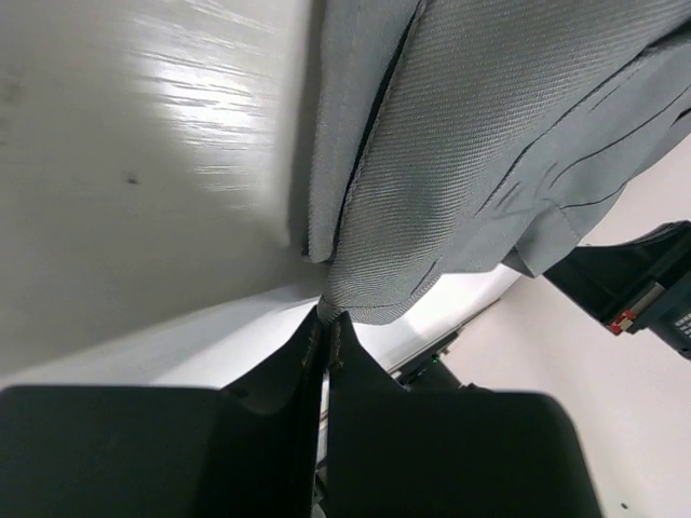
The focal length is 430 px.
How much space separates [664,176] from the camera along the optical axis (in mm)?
644

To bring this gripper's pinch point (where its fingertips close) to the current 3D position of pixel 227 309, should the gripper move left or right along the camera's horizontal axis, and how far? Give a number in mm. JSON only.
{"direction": "left", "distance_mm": 31}

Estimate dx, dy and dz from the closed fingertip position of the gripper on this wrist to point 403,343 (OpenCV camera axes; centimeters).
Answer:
(6.4, 6.5, 27.9)

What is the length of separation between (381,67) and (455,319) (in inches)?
20.82

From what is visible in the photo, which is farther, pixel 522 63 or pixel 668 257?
pixel 668 257

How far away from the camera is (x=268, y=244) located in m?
0.121

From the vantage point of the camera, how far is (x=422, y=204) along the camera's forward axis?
0.386 ft

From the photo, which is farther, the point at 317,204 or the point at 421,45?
the point at 317,204

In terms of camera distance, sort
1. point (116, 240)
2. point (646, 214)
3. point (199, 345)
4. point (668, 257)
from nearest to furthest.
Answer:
point (116, 240), point (199, 345), point (668, 257), point (646, 214)

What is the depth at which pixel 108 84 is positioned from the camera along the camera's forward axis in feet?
0.197

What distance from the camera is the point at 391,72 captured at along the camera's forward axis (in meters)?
0.097

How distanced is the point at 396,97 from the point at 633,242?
331 millimetres

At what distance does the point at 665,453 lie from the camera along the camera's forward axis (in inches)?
27.57

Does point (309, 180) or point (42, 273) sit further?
point (309, 180)

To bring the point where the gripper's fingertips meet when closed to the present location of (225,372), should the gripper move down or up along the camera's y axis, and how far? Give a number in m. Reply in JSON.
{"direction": "down", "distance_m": 0.028}

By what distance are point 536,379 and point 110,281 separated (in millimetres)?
872

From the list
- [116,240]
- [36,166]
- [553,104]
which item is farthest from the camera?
[553,104]

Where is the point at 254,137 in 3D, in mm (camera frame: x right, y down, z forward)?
(-19, -26, 87)

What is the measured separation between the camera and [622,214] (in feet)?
2.251

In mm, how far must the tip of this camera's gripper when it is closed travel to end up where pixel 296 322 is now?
37

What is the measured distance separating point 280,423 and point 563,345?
2.795 feet

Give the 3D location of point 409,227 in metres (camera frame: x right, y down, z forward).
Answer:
(0.019, -0.010, 0.123)

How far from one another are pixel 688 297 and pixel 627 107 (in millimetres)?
223

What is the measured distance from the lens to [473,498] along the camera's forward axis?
2.9cm

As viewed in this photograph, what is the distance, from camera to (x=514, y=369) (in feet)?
2.770

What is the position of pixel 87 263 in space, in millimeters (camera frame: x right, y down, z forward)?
(-50, 0, 82)

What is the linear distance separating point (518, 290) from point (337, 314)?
2.492 ft
